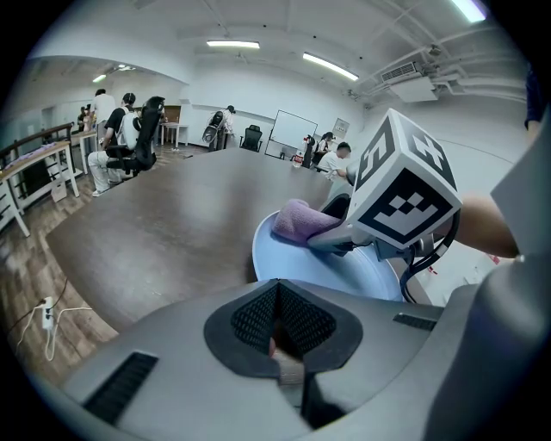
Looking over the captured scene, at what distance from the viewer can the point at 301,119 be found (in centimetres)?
353.4

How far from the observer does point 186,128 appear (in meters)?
3.775

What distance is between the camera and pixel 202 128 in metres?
3.811

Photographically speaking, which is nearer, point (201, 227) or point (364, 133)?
point (201, 227)

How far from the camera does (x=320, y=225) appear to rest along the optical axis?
0.188 metres

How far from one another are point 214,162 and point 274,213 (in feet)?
1.405

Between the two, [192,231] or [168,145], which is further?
[168,145]

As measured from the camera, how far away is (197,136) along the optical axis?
394.2 centimetres

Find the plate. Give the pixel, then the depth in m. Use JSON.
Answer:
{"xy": [301, 263], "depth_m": 0.175}

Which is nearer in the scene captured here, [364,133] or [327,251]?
[327,251]

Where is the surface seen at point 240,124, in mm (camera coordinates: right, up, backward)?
(-1199, 3126, -3756)

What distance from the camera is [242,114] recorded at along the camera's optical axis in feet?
11.823

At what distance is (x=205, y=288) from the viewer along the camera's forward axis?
4.76 inches

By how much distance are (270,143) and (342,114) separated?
2.703 m

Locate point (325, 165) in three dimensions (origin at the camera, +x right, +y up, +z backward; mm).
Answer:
(861, 918, -2147)

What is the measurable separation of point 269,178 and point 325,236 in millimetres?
379

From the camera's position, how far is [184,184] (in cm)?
27.7

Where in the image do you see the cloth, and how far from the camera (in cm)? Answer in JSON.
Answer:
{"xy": [296, 219], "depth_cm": 19.4}

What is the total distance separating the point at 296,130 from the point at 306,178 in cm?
397.5
